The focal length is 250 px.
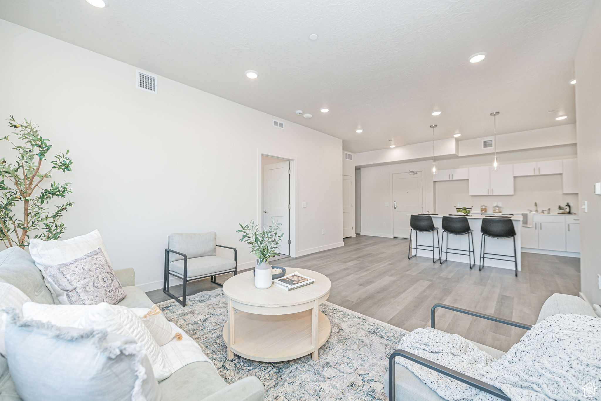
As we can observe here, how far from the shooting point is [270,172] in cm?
569

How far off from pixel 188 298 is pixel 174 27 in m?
2.91

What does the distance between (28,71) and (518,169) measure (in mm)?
8660

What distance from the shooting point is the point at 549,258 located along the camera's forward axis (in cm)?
504

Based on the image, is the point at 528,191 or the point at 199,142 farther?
the point at 528,191

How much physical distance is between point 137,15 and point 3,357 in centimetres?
270

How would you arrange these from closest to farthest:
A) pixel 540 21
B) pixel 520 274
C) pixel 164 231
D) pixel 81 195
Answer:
pixel 540 21 → pixel 81 195 → pixel 164 231 → pixel 520 274

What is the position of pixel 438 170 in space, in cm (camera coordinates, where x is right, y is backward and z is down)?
(404, -722, -87)

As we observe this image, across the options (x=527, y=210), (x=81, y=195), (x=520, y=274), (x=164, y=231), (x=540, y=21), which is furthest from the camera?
(x=527, y=210)

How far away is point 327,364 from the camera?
5.86 ft

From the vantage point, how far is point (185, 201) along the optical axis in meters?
3.54

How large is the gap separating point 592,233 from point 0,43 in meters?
5.70

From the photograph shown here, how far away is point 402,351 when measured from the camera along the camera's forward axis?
3.52ft

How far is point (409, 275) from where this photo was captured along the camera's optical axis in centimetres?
393

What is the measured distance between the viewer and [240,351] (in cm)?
176

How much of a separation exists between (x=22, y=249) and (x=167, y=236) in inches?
68.5

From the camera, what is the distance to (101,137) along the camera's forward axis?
2.87 meters

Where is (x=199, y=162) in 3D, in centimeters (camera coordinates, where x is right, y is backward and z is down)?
(-150, -369, -56)

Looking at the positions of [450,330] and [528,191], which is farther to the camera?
[528,191]

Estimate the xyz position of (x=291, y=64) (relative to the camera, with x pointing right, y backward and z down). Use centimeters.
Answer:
(-11, -301, -166)

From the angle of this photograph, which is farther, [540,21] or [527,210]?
[527,210]

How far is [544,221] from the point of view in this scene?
5422 millimetres

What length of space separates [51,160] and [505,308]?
514 centimetres
